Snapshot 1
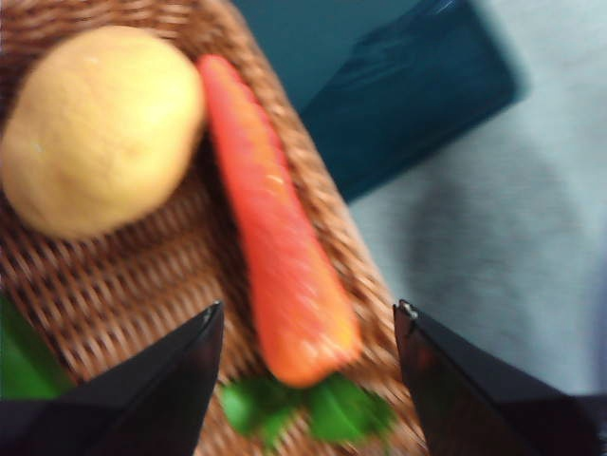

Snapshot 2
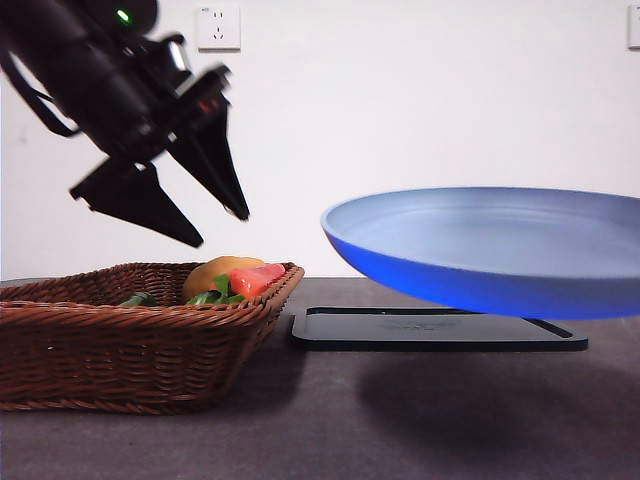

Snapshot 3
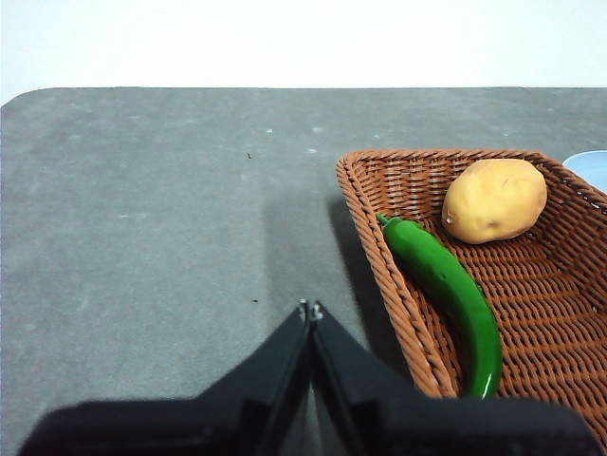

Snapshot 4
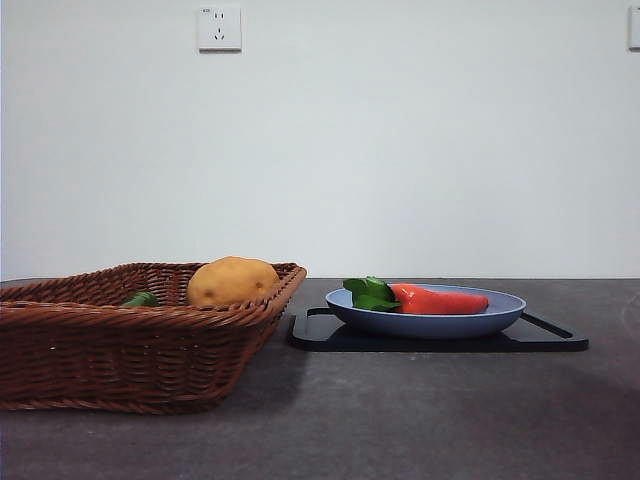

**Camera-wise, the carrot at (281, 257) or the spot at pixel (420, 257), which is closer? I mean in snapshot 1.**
Between the carrot at (281, 257) and the spot at pixel (420, 257), the one more in the foreground is the carrot at (281, 257).

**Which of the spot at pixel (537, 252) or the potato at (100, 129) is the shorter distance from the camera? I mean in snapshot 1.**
Of the spot at pixel (537, 252) and the potato at (100, 129), the one in front from the camera's view is the potato at (100, 129).

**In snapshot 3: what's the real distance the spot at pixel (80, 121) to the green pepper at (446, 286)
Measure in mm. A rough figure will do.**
The green pepper at (446, 286) lies at a distance from the spot at pixel (80, 121) of about 502 mm.

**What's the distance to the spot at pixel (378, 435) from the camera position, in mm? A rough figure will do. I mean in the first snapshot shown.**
The depth of the spot at pixel (378, 435) is 186 mm.

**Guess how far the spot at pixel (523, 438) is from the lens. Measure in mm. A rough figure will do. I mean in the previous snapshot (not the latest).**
Relative to the camera, the spot at pixel (523, 438) sits at a depth of 52 mm.

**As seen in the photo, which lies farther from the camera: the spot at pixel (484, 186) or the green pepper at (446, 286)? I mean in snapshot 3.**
Of the spot at pixel (484, 186) and the green pepper at (446, 286), the one with the larger depth is the spot at pixel (484, 186).

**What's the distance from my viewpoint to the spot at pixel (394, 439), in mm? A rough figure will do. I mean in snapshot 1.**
The estimated depth of the spot at pixel (394, 439) from the camera is 206 mm.

